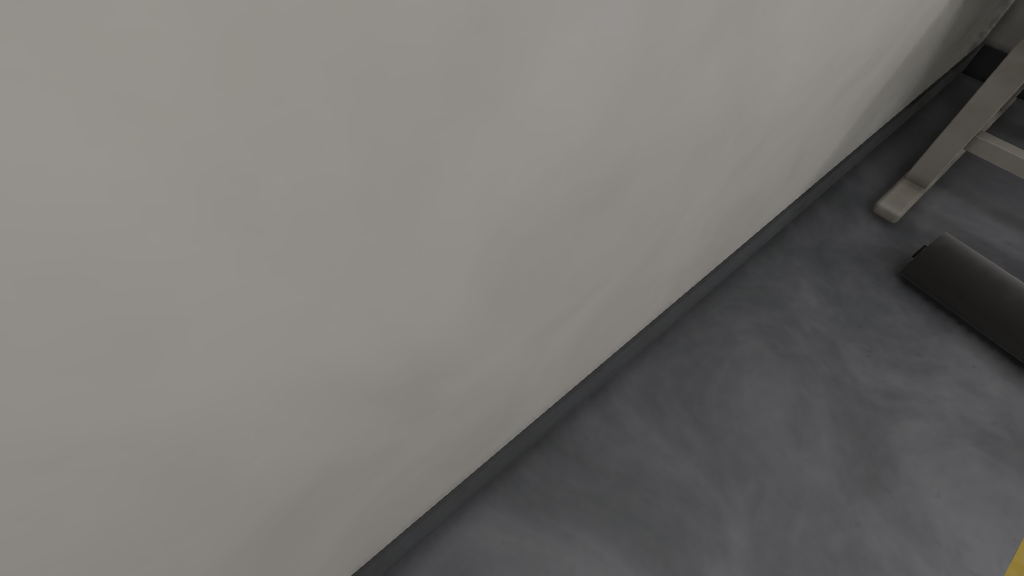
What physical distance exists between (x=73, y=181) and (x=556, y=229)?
0.427 meters

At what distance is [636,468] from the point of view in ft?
3.763

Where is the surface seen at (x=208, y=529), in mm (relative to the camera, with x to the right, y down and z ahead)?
(-287, 228, 494)

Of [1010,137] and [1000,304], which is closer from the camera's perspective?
[1000,304]

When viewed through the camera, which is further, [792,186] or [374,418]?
[792,186]

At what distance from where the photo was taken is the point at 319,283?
0.379 meters

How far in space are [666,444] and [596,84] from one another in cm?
94.1

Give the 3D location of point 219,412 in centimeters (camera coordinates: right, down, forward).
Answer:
(-22.2, 9.4, 39.7)

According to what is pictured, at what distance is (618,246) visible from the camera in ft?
2.463

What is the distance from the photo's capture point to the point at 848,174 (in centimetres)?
172.3

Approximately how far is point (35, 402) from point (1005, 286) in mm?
1792

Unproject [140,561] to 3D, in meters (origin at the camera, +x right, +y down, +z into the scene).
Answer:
(-0.322, 0.237, 0.453)

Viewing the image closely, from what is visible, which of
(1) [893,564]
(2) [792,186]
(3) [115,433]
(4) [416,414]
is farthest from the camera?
(2) [792,186]

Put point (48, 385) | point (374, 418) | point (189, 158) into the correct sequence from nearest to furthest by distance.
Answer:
1. point (189, 158)
2. point (48, 385)
3. point (374, 418)

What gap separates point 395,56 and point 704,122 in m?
0.492

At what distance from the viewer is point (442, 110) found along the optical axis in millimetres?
352

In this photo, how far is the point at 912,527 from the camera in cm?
109.2

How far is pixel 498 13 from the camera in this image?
13.01 inches

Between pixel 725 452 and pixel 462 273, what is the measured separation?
36.72 inches

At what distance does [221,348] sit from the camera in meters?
0.355

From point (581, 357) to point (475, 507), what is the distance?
1.296 ft

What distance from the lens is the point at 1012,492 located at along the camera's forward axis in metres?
1.140

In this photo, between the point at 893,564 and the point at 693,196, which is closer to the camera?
the point at 693,196
